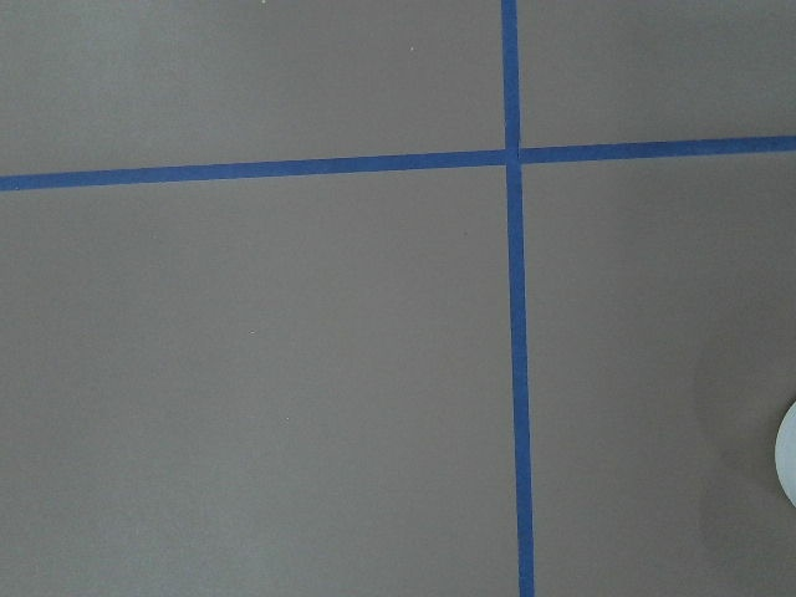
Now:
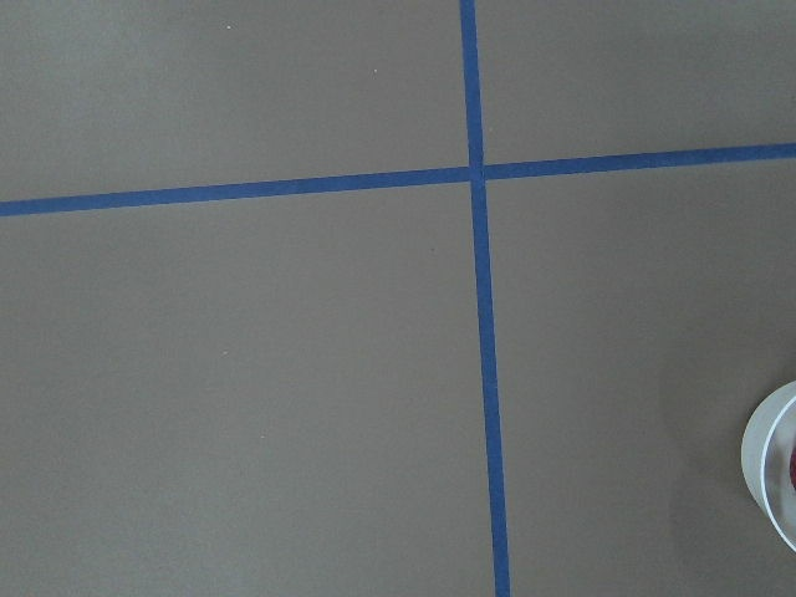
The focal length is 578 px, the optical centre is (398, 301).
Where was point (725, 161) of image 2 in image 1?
[769, 150]
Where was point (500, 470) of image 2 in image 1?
[527, 459]
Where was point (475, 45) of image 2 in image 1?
[515, 25]
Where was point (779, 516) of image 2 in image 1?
out of view
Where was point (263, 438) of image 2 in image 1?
[288, 420]
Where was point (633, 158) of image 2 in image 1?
[674, 145]
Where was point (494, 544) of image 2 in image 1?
[519, 533]
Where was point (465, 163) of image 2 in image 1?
[502, 146]
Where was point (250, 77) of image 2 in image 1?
[284, 53]
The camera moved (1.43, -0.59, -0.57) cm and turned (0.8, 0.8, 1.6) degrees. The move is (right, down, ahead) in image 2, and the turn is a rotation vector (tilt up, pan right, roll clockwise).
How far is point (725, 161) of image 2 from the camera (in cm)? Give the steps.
Same point in image 1: (769, 150)
Lens distortion: small
With the camera's turn undone = (769, 150) rotated by (-0.8, -0.8, -1.6) degrees = (752, 150)
Disparity in x = 752 − 725 = 27 px
Pixels from centre = 752 − 398 = 354 px
Depth = (focal length × move right − pixels from centre × move ahead) ÷ disparity = (578 × 1.43 − 354 × (-0.57)) ÷ 27 = (826.54 − (-201.78)) ÷ 27 = 1028.32 ÷ 27 = 38.1 cm
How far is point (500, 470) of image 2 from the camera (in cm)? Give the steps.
Same point in image 1: (527, 459)
Lens distortion: small
With the camera's turn undone = (527, 459) rotated by (-0.8, -0.8, -1.6) degrees = (524, 464)
Disparity in x = 524 − 500 = 24 px
Pixels from centre = 524 − 398 = 126 px
Depth = (focal length × move right − pixels from centre × move ahead) ÷ disparity = (578 × 1.43 − 126 × (-0.57)) ÷ 24 = (826.54 − (-71.82)) ÷ 24 = 898.36 ÷ 24 = 37.4 cm
